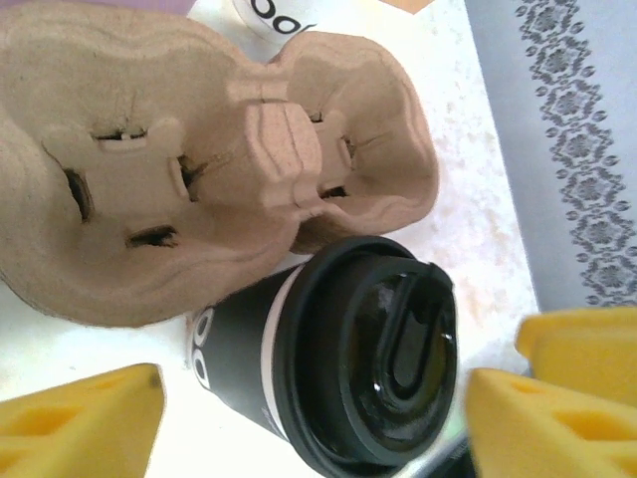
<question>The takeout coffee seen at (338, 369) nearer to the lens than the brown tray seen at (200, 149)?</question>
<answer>yes</answer>
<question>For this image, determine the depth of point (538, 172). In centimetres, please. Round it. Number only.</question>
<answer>56</answer>
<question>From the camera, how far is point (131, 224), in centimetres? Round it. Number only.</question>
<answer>16</answer>
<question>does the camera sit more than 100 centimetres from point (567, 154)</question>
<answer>no</answer>
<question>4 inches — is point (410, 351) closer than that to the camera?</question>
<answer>no</answer>
